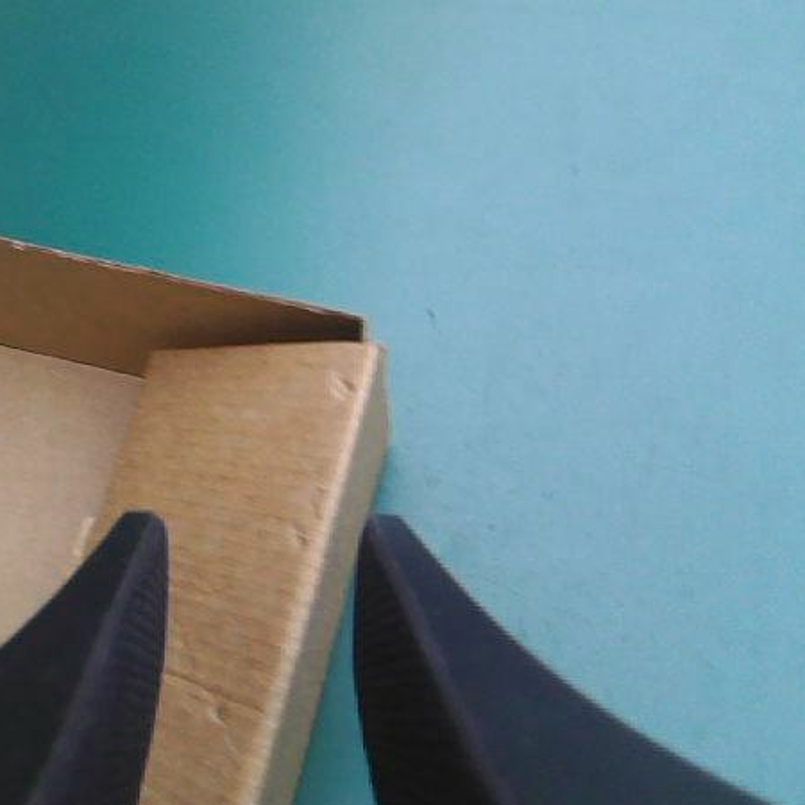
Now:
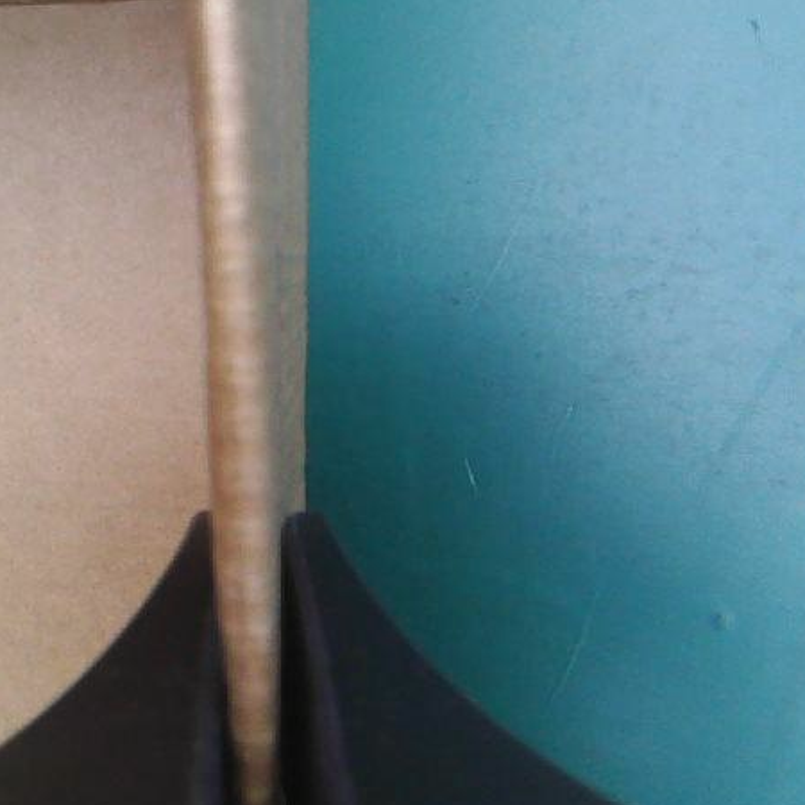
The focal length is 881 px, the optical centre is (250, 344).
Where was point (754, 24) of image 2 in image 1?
[433, 315]
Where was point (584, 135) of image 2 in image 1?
hidden
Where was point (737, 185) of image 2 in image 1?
[422, 432]
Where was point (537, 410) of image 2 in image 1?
hidden
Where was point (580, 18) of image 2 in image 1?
[315, 294]
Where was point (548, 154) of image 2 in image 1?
hidden
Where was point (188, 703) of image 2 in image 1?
on the gripper
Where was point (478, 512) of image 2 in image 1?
hidden
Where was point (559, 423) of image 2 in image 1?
hidden
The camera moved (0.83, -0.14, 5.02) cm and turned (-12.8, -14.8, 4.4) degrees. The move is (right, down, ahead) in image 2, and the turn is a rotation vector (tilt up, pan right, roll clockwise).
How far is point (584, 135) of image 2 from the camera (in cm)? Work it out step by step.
In image 1: hidden, so can't triangulate
Estimated depth ~ 28.1 cm
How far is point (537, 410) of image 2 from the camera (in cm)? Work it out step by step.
In image 1: hidden, so can't triangulate
Estimated depth ~ 27.4 cm
